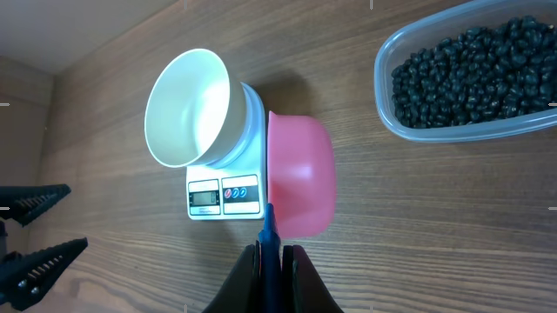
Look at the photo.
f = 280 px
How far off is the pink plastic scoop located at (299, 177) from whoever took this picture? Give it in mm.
roughly 124mm
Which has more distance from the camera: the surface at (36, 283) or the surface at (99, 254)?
the surface at (99, 254)
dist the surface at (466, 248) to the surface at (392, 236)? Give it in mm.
roughly 70mm
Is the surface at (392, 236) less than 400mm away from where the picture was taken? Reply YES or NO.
YES
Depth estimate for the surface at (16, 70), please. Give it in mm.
roughly 841mm
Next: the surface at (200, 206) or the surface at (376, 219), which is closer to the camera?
the surface at (376, 219)
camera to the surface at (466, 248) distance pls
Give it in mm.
roughly 278mm
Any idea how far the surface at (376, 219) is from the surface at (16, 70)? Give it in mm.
roughly 1084mm
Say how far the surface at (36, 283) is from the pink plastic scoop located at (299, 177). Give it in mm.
roughly 349mm
